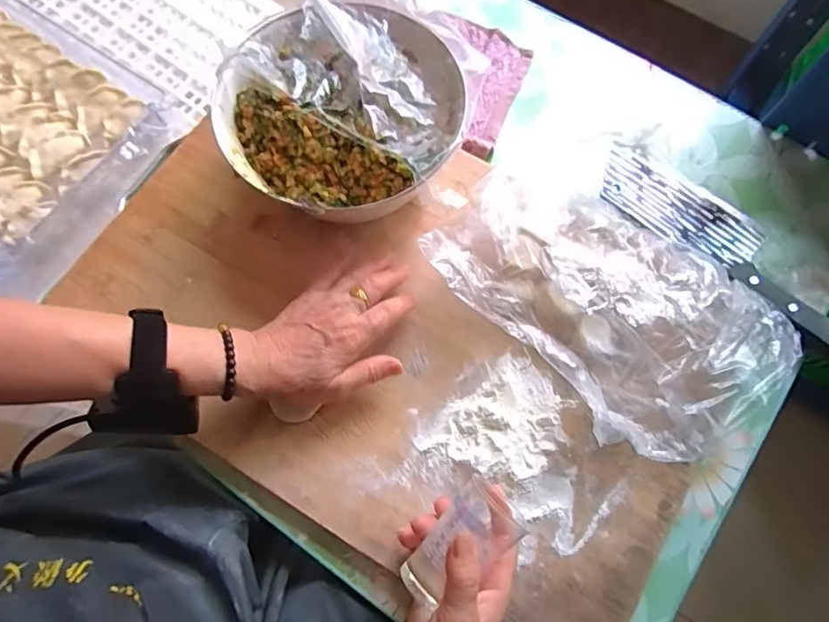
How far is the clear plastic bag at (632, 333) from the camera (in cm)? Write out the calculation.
Edges: (491, 172), (733, 424)
Actual span ≈ 28.4 cm
Span in the image = √((733 − 491)² + (424 − 172)²) = 349 px
Focal length ≈ 510 px
Depth = focal length × actual span / span in the image = 510 × 28.4 / 349 = 41.5 cm
